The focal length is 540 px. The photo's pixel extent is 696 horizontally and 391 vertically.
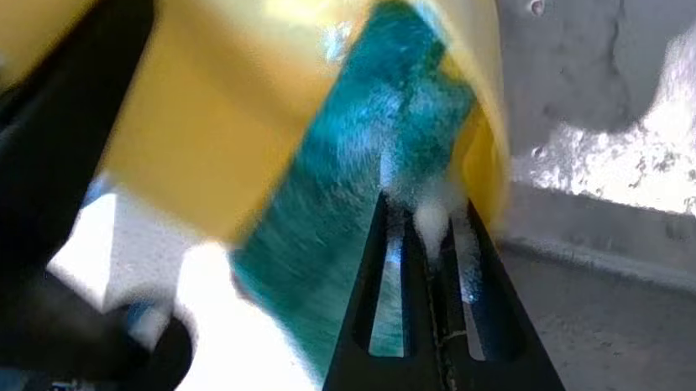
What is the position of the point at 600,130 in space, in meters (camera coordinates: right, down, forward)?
(0.176, -0.045, 0.371)

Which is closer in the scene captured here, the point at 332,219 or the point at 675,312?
the point at 332,219

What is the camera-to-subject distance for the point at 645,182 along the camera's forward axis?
1.176 feet

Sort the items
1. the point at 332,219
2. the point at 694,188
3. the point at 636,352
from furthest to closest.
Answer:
the point at 694,188
the point at 636,352
the point at 332,219

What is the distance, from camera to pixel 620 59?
1.171ft

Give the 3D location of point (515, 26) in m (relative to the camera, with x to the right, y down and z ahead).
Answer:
(0.124, -0.124, 0.398)

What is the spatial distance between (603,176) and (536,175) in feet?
0.159

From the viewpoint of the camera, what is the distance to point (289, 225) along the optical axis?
0.149 meters

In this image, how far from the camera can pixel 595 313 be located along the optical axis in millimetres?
312

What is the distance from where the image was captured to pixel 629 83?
0.355 m

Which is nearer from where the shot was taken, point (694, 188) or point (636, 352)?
point (636, 352)

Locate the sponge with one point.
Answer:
(369, 132)

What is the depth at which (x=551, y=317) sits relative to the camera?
0.310m

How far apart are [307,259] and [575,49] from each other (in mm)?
307

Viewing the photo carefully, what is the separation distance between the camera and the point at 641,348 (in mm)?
274

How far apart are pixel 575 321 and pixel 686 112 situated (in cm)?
15.5

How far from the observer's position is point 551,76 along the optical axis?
1.271ft

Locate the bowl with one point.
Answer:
(209, 99)

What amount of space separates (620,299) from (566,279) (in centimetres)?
3.9
